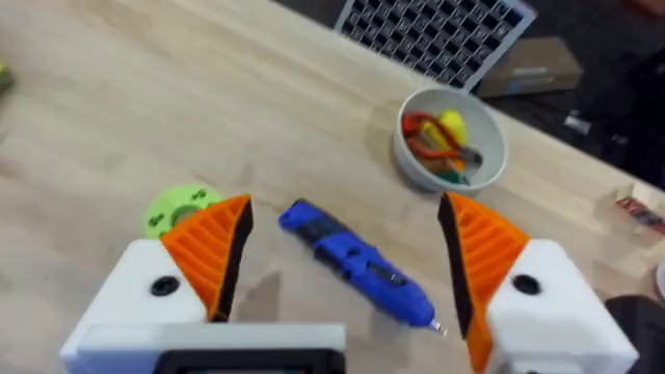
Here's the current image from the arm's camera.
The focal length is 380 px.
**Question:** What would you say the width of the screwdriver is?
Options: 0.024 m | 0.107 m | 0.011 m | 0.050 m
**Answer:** 0.050 m

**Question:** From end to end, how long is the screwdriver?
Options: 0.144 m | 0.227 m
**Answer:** 0.227 m

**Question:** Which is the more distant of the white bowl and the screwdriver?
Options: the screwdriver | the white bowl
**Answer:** the white bowl

